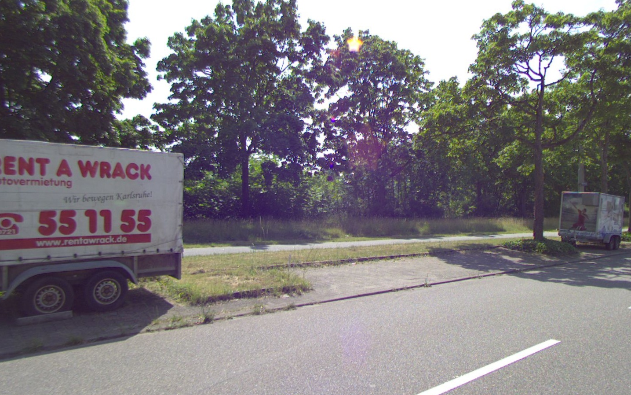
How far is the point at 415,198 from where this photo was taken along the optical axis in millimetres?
39124

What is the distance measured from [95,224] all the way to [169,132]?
20.0 m

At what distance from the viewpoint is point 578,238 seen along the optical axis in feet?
58.7

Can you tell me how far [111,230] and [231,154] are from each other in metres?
17.0

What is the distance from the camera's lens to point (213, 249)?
1291cm

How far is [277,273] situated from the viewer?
8975 mm

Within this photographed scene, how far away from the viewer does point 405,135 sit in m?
29.0

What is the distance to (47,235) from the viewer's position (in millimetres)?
5981

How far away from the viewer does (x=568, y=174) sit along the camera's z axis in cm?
4424

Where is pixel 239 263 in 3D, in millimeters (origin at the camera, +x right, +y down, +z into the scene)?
(-1735, 1455, 10075)

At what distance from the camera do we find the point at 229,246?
13941 millimetres

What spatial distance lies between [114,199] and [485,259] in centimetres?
1094

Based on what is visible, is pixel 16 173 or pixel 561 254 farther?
pixel 561 254

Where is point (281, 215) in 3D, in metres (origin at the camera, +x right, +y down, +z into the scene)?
(-2.16, 1.08, 27.93)

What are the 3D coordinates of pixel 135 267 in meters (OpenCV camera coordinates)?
(-2.73, 1.03, 6.69)

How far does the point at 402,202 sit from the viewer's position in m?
37.2

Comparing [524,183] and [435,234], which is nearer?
[435,234]

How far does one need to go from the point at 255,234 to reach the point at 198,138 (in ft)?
36.7

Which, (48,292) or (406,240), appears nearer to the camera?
(48,292)

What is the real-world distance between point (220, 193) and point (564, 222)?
19829 millimetres

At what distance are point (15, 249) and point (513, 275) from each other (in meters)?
10.2

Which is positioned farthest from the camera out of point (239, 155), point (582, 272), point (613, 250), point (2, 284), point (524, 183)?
point (524, 183)

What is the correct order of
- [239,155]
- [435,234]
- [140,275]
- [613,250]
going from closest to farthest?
[140,275] → [613,250] → [435,234] → [239,155]
